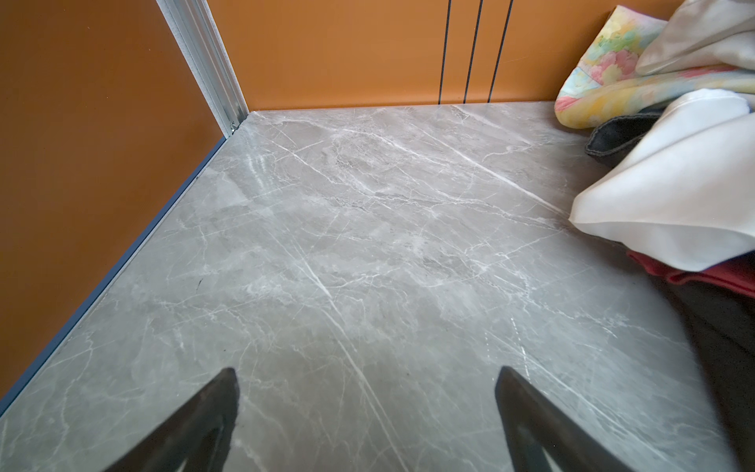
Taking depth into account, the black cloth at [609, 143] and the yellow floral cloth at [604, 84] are twelve centimetres apart.
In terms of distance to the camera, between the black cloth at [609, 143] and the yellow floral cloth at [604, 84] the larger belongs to the yellow floral cloth.
